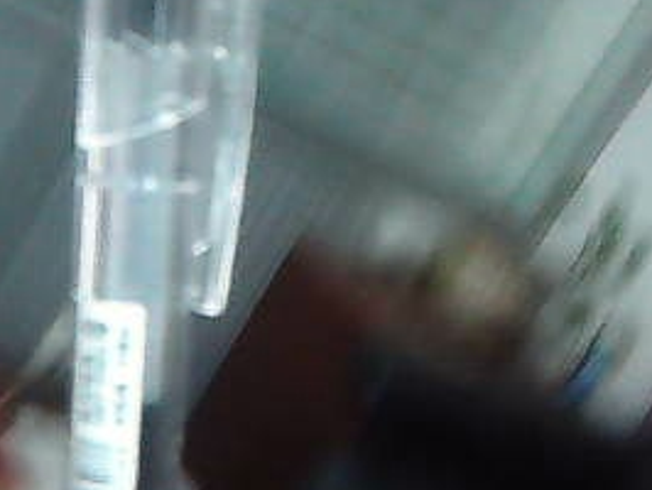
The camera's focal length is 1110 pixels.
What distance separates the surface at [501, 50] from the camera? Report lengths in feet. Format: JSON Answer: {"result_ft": 5.8}
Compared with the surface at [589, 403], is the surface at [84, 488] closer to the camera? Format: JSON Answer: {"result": true}
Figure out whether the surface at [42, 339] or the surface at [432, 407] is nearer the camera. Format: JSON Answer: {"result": "surface at [432, 407]"}
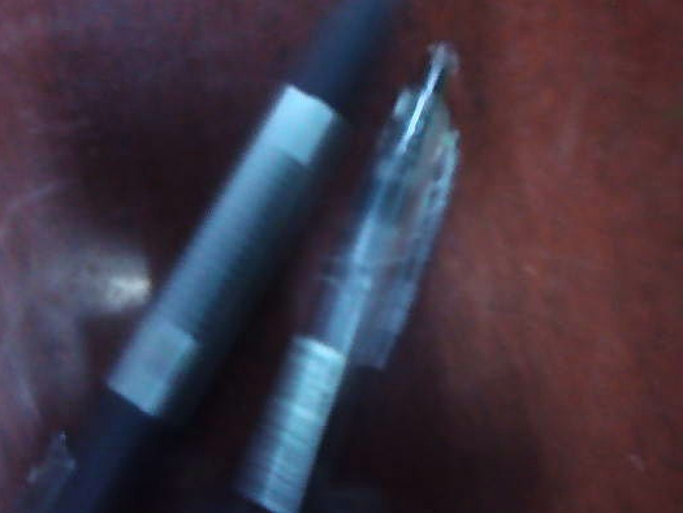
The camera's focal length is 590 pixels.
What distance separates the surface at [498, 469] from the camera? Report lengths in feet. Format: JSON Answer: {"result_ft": 0.4}
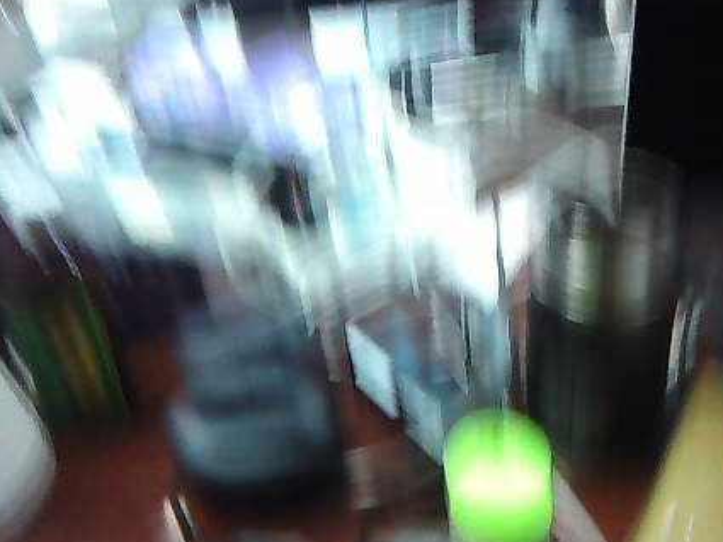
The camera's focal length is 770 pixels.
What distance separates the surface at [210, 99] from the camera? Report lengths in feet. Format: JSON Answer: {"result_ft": 3.1}
